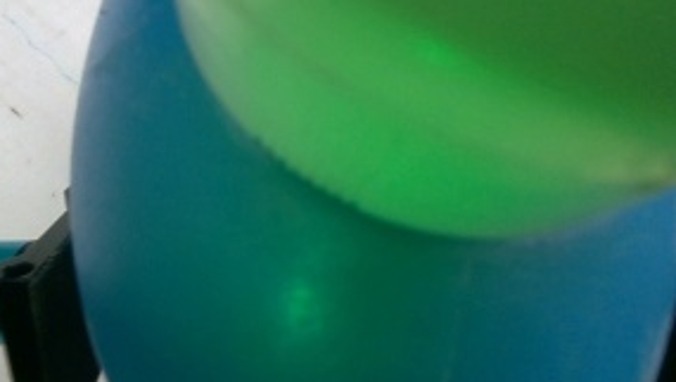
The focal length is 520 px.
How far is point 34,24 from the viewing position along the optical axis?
0.688 feet

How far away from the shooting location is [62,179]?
19.3 cm

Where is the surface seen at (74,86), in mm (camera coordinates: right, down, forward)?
(-111, -44, 205)

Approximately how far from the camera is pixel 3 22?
0.207 m

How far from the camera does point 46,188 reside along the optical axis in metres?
0.190

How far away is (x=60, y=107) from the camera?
20.1cm

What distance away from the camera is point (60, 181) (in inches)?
7.57

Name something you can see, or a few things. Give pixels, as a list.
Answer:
- bottle (354, 304)

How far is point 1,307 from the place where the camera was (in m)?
0.077

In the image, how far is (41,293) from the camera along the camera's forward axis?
78 mm
